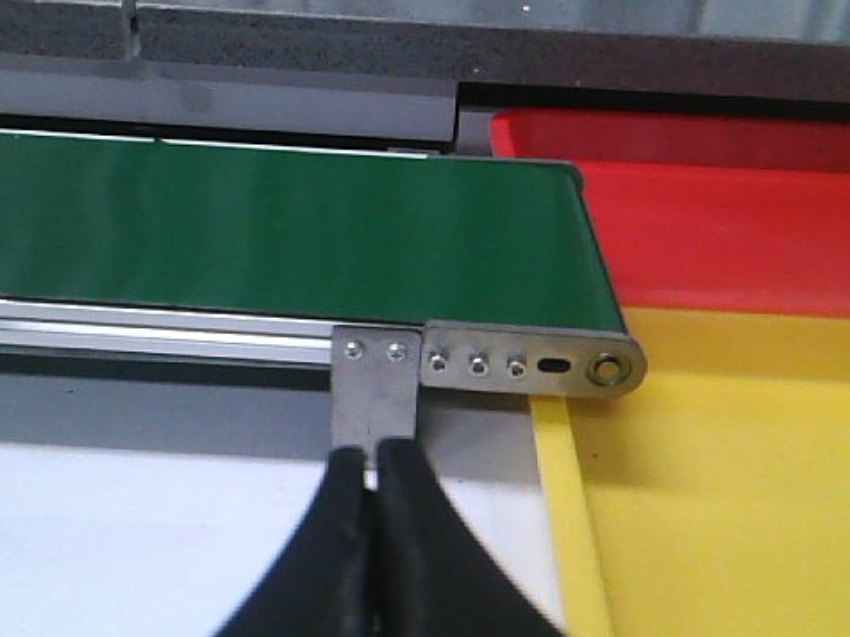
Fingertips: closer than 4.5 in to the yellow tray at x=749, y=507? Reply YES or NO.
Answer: NO
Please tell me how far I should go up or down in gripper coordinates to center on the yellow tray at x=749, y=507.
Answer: 5.2 in down
